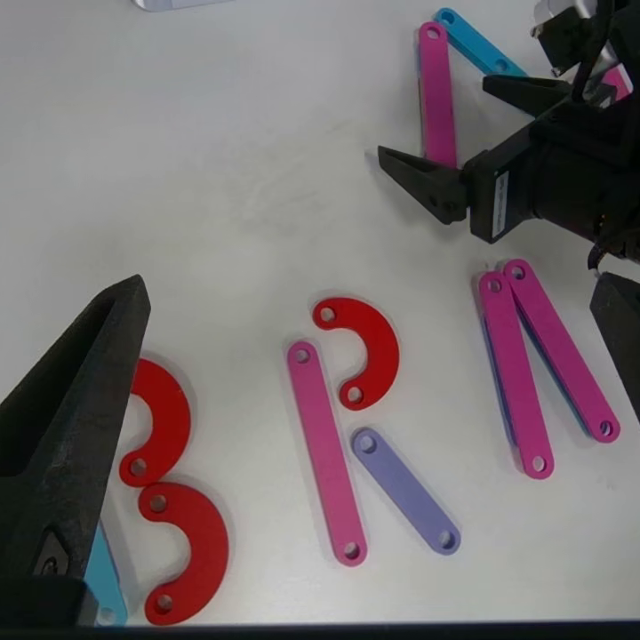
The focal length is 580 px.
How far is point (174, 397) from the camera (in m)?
0.32
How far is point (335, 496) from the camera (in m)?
0.32
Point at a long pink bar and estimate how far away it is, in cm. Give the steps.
Pixel: (503, 327)
Edges: (489, 273), (540, 478)
Size in the image = √((540 - 489)² + (478 - 273)²) = 211 px
Physical size ≈ 13.1 cm
Distance from the camera = focal length · physical size / size in the image = 580 · 13.1 / 211 = 36.0 cm
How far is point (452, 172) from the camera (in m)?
0.32
